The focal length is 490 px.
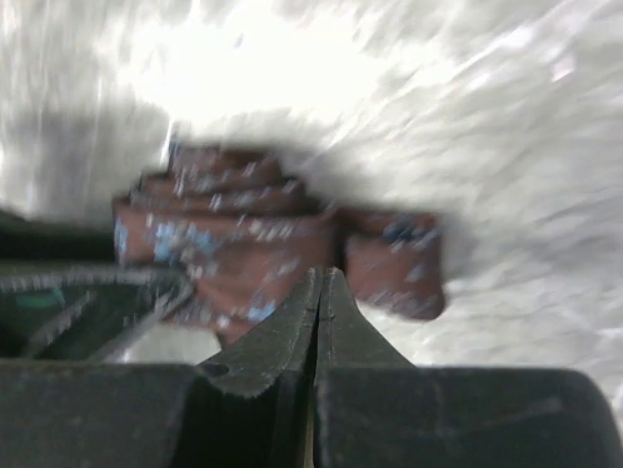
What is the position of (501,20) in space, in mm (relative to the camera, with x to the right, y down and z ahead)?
(72, -81, 179)

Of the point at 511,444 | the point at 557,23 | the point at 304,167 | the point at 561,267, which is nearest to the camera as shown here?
the point at 511,444

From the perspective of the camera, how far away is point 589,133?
0.178 m

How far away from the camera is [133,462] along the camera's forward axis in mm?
32

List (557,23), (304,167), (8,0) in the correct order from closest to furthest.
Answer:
(557,23)
(304,167)
(8,0)

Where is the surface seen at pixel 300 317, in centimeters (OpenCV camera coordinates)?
(-0.2, 1.7, 10.3)

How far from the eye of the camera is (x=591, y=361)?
198 millimetres

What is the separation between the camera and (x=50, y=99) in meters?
0.255

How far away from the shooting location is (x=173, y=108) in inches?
9.18

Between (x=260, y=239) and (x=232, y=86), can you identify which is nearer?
(x=260, y=239)

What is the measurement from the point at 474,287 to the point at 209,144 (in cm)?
13.6

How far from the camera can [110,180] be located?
255 millimetres

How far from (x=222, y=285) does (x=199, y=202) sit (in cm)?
3.4

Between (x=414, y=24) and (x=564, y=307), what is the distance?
0.426 feet

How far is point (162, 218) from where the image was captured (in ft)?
0.620

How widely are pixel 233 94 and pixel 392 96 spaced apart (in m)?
0.072

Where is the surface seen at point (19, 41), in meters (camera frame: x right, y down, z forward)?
(-0.148, -0.097, 0.253)

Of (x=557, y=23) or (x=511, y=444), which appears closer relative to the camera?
(x=511, y=444)

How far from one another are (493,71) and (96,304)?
179mm

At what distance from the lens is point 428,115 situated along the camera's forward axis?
19.6 centimetres

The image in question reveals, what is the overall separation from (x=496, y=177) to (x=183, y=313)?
0.139 metres

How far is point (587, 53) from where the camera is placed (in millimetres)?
172

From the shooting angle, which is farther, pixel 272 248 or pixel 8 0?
pixel 8 0
